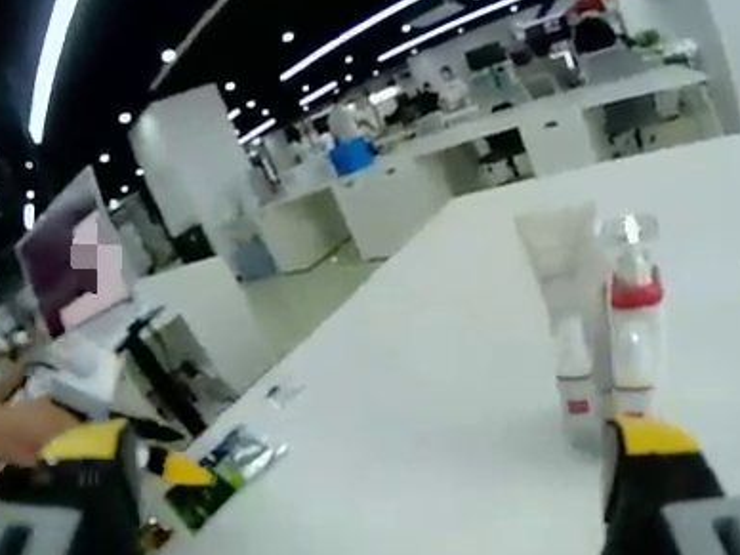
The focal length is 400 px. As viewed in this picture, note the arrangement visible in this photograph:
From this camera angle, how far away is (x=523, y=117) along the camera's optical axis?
7.246 feet

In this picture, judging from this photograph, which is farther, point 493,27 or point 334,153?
point 493,27

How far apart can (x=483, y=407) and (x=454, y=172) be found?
2.79 metres

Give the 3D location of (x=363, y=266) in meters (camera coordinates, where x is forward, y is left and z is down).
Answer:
(3.332, 0.056, -0.095)

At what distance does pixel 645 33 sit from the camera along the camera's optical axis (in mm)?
3194

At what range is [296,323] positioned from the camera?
282.3 centimetres

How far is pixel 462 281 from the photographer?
2.073ft

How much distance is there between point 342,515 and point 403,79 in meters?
5.66

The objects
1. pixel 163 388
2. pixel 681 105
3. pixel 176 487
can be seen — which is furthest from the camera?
pixel 681 105

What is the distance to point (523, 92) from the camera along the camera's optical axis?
361.2 centimetres

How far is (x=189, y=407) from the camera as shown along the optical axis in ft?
2.48

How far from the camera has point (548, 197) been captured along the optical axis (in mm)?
792

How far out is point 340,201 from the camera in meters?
3.08

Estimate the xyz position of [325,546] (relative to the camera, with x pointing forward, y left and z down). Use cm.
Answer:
(28.1, 3.7, 22.8)

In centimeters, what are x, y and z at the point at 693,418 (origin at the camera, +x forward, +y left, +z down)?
(22.0, -25.0, 11.5)

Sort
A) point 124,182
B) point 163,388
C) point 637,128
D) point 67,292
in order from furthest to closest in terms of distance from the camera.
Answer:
point 124,182 > point 637,128 > point 163,388 > point 67,292

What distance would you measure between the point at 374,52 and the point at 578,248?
574.6cm

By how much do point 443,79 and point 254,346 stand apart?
466.3cm

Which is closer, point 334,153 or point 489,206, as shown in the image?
point 489,206

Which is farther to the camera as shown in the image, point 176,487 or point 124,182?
point 124,182

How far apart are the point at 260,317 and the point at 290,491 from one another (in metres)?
3.04

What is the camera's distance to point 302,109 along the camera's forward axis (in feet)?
16.60

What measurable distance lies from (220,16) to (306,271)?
2.83 metres
